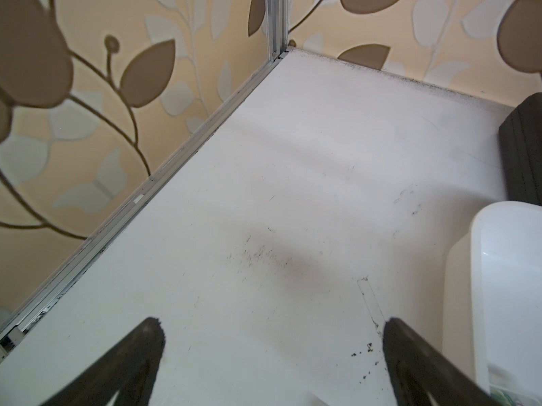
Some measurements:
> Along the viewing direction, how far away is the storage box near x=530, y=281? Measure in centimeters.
23.4
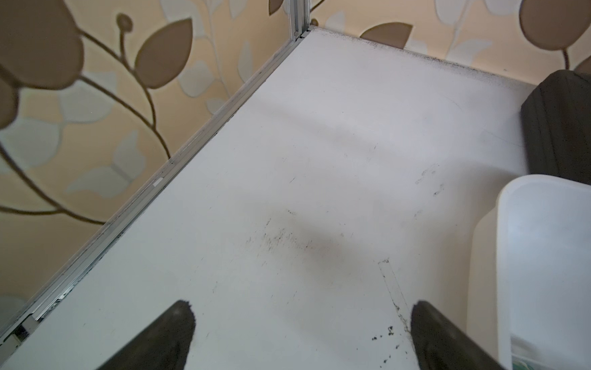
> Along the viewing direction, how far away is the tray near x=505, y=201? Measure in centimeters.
19.2
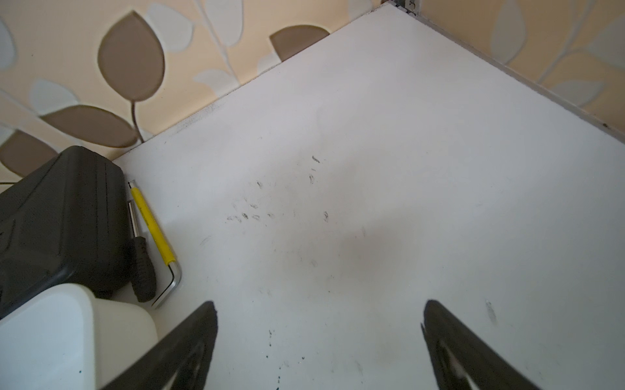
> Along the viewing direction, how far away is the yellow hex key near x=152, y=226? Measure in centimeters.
25.6
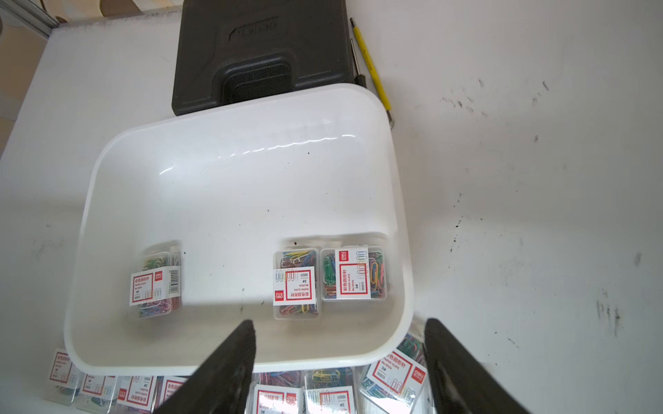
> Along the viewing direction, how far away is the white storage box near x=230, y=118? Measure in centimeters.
27.1
